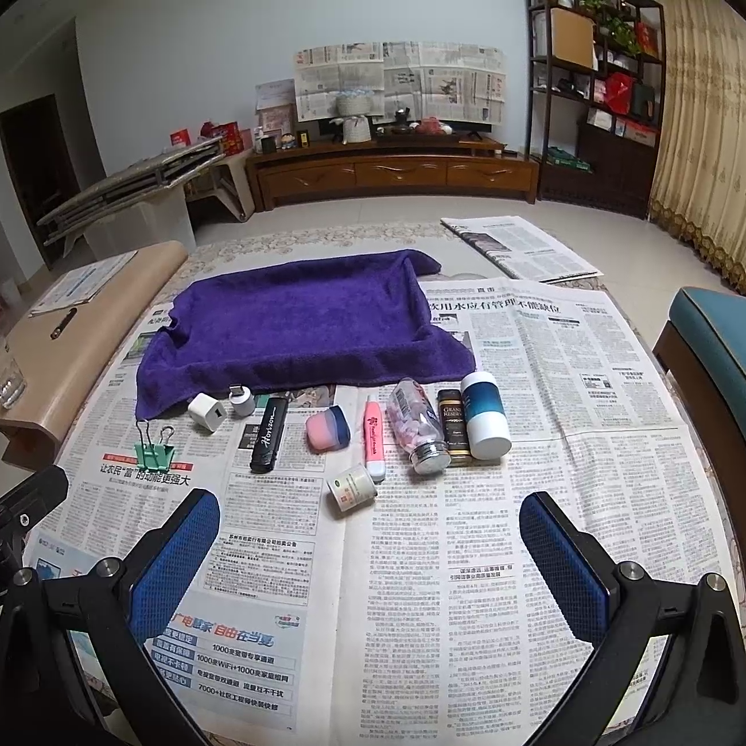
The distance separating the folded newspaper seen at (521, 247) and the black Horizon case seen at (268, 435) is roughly 530 millimetres.
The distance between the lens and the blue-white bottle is 284 millimetres.
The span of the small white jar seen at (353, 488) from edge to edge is 32 millimetres.
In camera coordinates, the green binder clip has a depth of 311 millimetres.
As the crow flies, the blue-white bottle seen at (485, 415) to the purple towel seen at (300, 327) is 252 millimetres.
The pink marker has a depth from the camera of 304 millimetres.
